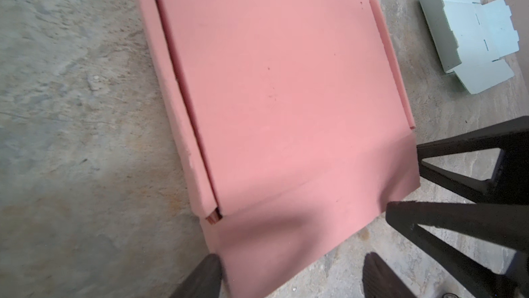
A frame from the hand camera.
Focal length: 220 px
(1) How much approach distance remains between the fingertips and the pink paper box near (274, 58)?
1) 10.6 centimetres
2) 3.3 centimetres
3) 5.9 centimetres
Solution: 3) 5.9 centimetres
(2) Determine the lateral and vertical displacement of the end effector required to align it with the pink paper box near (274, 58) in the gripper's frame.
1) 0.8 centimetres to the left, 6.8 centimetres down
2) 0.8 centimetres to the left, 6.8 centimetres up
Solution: 2) 0.8 centimetres to the left, 6.8 centimetres up
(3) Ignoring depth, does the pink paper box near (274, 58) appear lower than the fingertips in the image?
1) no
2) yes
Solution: 1) no
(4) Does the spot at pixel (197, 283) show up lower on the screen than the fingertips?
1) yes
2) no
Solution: 1) yes
